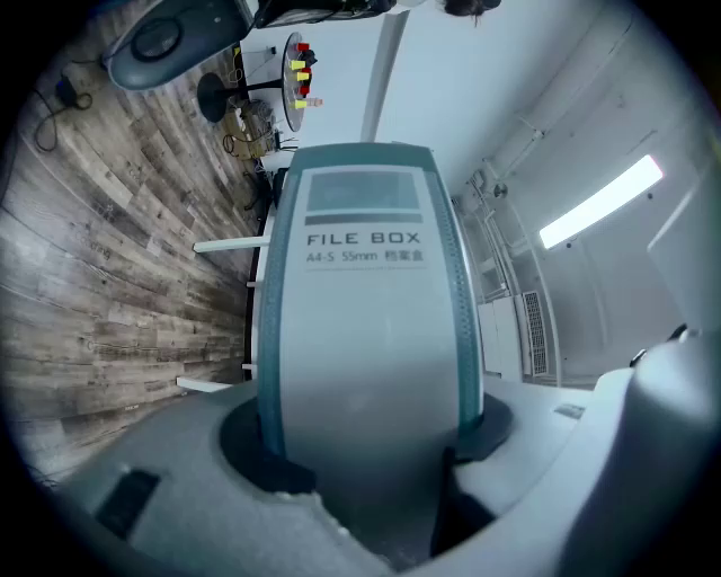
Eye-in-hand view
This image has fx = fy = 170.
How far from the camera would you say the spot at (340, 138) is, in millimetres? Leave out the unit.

1638

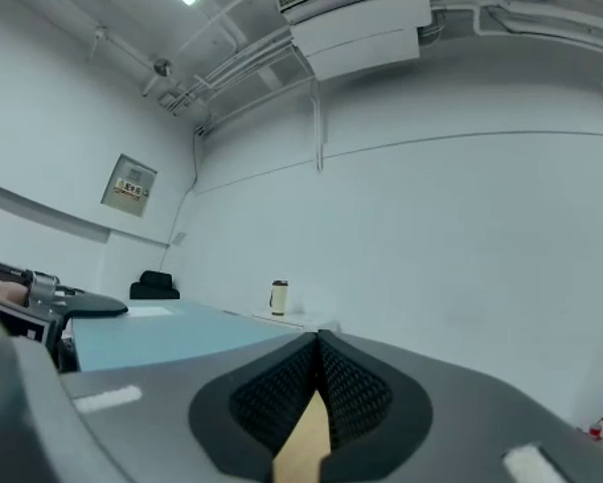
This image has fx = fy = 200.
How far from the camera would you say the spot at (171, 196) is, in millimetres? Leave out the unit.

2133

